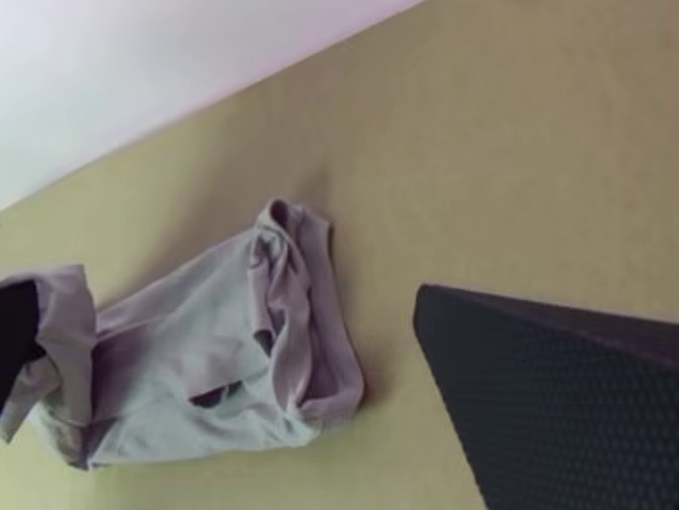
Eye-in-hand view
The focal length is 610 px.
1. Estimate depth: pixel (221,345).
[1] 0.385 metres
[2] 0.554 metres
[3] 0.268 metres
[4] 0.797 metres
2
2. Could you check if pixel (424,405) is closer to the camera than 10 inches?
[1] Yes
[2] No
2
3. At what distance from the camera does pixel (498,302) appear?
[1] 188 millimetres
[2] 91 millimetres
2
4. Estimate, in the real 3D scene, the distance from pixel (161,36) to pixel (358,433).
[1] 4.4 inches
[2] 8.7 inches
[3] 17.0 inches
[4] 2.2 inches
3
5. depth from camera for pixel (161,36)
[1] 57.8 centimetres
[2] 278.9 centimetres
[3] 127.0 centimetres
1
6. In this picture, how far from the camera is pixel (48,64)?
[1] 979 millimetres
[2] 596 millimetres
2
